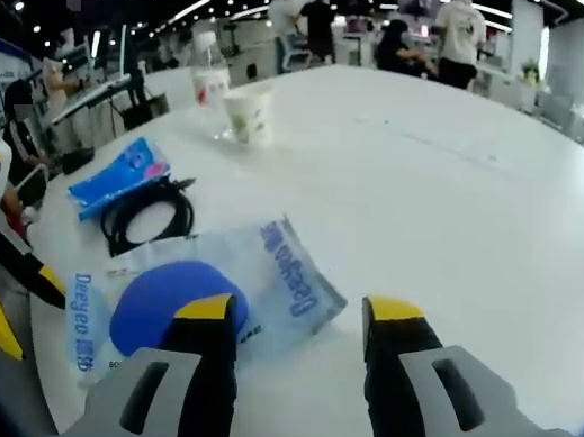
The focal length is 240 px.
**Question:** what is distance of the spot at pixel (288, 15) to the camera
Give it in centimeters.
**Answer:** 243.1cm

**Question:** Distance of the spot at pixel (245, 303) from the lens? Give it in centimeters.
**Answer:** 14.7cm

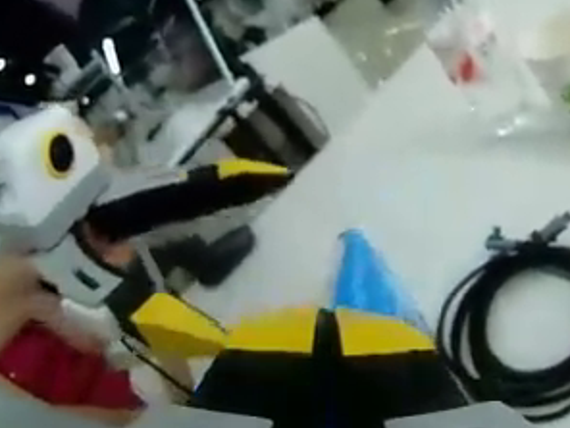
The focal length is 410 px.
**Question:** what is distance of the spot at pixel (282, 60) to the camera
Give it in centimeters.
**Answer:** 205.9cm

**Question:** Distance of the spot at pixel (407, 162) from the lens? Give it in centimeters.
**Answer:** 41.2cm

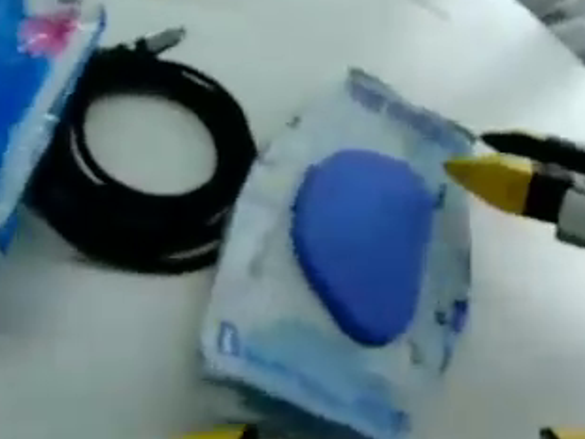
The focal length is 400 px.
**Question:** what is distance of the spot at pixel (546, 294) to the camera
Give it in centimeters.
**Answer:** 24.6cm

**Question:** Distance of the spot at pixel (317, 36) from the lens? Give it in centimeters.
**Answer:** 28.0cm

